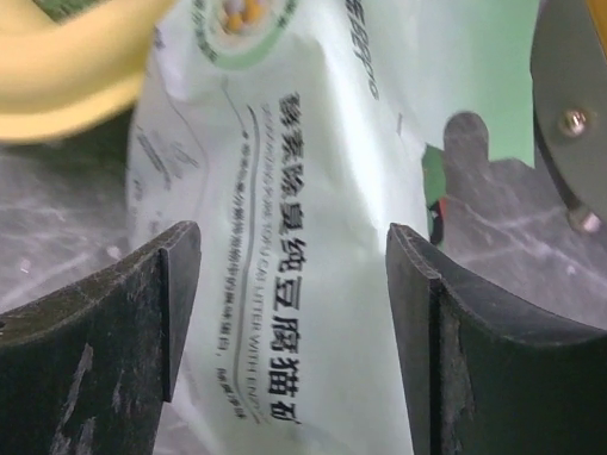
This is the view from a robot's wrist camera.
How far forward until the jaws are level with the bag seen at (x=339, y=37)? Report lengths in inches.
2.9 in
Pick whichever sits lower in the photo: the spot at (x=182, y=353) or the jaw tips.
the spot at (x=182, y=353)
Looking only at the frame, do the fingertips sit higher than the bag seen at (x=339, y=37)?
no
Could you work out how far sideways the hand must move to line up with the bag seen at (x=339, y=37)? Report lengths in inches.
right: 0.6 in
